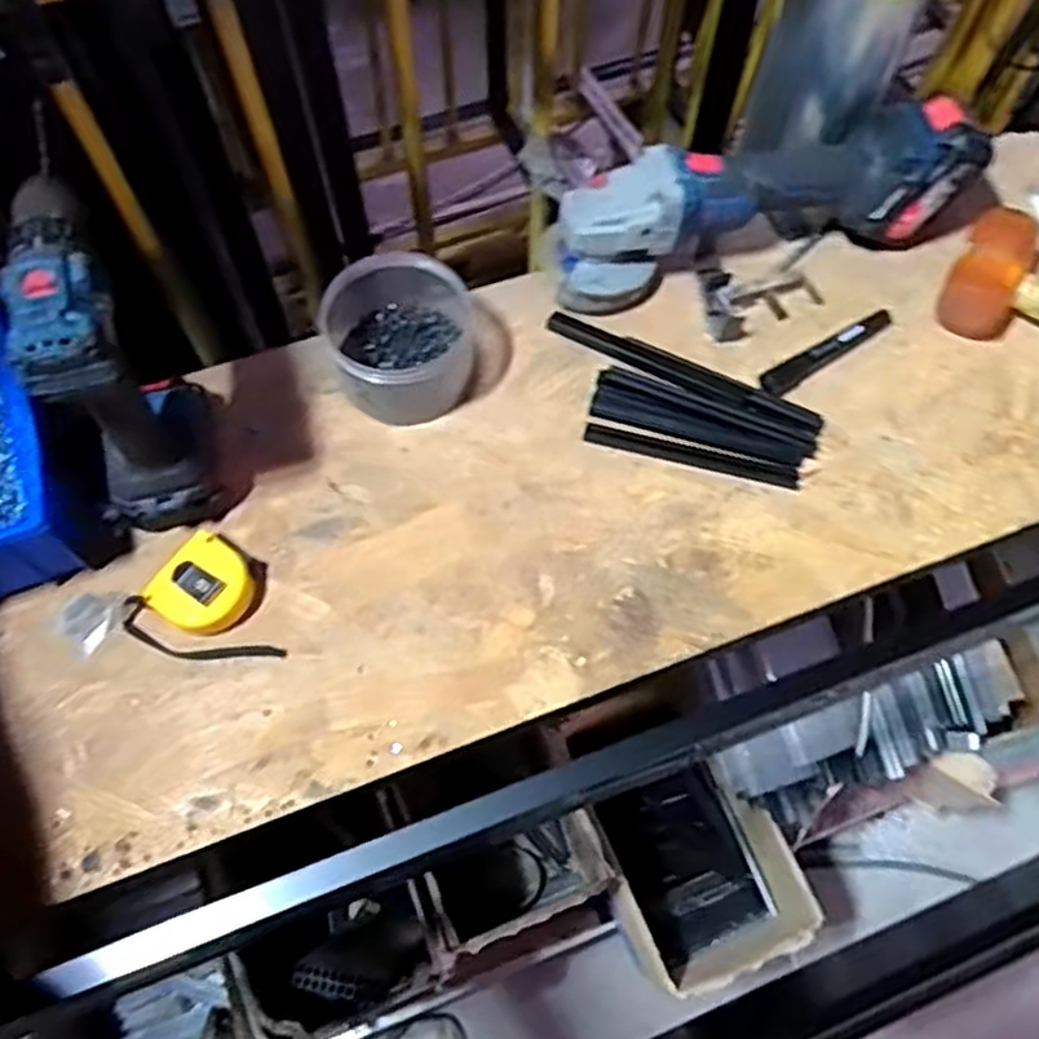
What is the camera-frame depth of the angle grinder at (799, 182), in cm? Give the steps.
Edges: (555, 245), (991, 144)
Actual size across the line of sight: about 38.7 cm
Apparent size = sqrt((991 - 555)^2 + (245 - 144)^2) = 448 px
Focal length: about 870 px
Distance = focal length * actual size / apparent size = 870 * 38.7 / 448 = 75.2 cm
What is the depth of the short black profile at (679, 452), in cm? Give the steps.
Edges: (584, 432), (799, 482)
Actual size across the line of sight: about 18.2 cm
Apparent size = sqrt((799 - 584)^2 + (482 - 432)^2) = 221 px
Distance = focal length * actual size / apparent size = 870 * 18.2 / 221 = 71.6 cm
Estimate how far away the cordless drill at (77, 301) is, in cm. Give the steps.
Edges: (37, 100), (216, 518)
Actual size across the line of sight: about 31.4 cm
Apparent size = sqrt((216 - 37)^2 + (518 - 100)^2) = 455 px
Distance = focal length * actual size / apparent size = 870 * 31.4 / 455 = 60.0 cm
